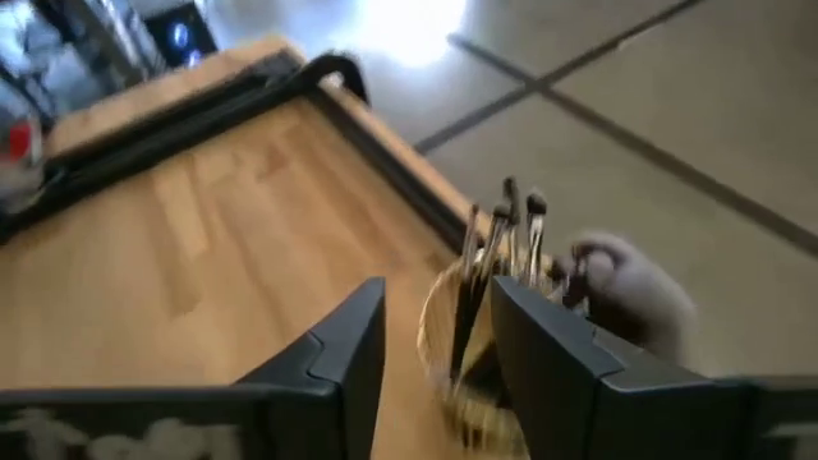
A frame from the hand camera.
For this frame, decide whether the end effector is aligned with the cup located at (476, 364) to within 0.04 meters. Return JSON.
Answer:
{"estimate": false}
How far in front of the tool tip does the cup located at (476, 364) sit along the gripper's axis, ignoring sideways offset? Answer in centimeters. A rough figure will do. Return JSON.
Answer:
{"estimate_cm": 5}
